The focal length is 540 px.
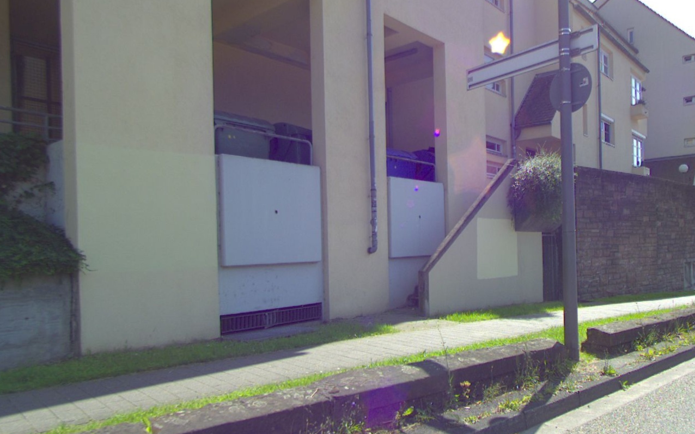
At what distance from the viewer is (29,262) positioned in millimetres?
6137

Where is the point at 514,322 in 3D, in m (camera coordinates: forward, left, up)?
(9.00, -2.87, -1.74)

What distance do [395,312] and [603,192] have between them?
8.44 metres

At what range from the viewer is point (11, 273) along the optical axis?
601 centimetres

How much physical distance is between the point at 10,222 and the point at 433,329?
19.0 ft

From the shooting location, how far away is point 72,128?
6720mm

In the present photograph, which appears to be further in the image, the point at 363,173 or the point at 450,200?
the point at 450,200

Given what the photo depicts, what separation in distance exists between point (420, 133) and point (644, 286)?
857 centimetres

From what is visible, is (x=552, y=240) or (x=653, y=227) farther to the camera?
(x=653, y=227)

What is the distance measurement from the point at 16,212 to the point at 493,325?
6879 mm

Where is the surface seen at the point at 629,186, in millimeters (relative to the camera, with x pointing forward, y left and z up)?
(16048, -8678, 907)

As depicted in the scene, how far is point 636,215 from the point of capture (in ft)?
53.0

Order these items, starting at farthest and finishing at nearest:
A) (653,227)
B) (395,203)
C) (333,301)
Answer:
(653,227)
(395,203)
(333,301)

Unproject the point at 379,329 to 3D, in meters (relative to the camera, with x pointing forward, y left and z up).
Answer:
(8.22, -0.50, -1.65)

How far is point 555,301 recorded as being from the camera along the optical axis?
41.0 feet

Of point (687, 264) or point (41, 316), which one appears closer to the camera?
point (41, 316)

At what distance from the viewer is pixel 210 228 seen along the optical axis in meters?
7.88

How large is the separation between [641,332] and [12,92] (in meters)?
10.6

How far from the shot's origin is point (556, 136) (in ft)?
57.0

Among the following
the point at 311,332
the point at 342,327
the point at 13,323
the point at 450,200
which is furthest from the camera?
the point at 450,200

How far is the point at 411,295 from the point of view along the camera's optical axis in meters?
11.3

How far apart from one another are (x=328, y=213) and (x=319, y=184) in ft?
1.69

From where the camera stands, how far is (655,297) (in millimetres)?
14860
